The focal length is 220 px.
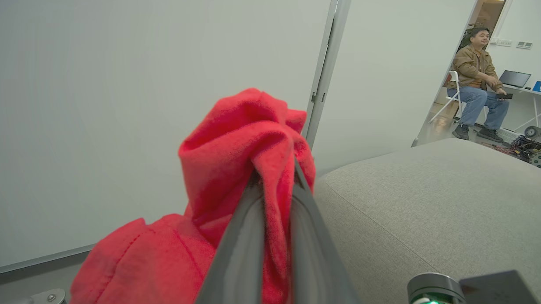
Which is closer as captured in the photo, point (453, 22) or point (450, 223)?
point (450, 223)

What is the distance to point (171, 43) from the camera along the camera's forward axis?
1.464ft

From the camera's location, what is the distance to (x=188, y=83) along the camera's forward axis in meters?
0.504

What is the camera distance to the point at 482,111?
2.631 metres

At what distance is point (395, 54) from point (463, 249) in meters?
0.788

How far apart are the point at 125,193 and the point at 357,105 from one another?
0.873 m

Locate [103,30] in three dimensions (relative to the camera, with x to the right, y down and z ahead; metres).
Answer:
(-0.311, -0.226, 0.375)

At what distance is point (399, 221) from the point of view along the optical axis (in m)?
0.430

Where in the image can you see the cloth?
(235, 148)

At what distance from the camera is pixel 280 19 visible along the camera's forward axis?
0.552m

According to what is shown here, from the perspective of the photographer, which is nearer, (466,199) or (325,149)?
(466,199)

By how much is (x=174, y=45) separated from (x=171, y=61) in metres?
0.034

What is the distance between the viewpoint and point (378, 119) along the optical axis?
1.024 meters

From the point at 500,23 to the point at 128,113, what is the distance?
4.680 metres

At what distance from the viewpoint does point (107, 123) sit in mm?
450

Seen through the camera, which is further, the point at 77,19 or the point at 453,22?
the point at 453,22

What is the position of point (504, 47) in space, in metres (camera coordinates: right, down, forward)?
(3.348, -1.498, 2.790)

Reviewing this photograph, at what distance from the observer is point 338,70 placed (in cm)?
75.0

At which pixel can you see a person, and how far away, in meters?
(476, 78), 2.413 meters
